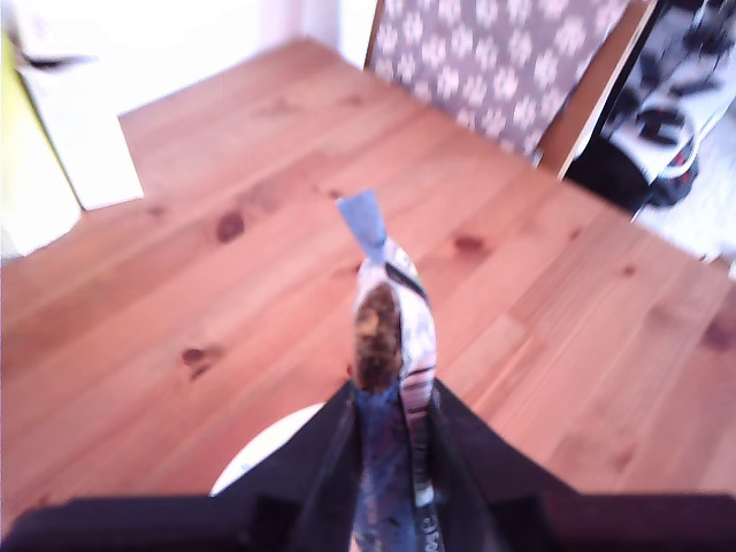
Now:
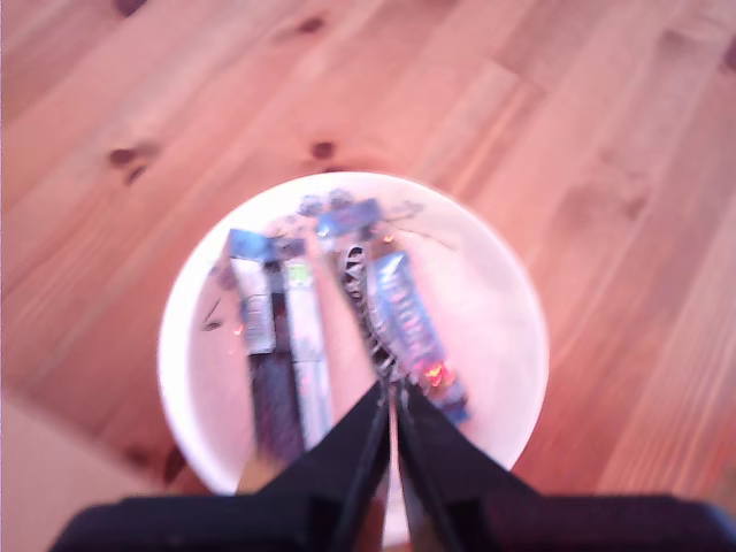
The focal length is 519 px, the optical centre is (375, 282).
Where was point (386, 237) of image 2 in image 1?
hidden
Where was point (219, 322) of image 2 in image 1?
hidden
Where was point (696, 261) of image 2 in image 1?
hidden
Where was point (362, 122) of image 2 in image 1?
hidden
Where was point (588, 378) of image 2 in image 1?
out of view
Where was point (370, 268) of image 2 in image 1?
hidden
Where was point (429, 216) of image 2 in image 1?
hidden
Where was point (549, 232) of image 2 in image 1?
hidden
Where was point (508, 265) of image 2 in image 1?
hidden
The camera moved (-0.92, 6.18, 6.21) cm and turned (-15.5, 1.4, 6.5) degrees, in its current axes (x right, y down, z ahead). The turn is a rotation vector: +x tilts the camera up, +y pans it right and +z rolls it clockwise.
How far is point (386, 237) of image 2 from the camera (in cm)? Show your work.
Match in image 1: hidden, so can't triangulate
Depth by eye ≈ 31.3 cm
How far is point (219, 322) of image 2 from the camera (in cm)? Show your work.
Match in image 1: hidden, so can't triangulate
Depth by eye ≈ 27.4 cm
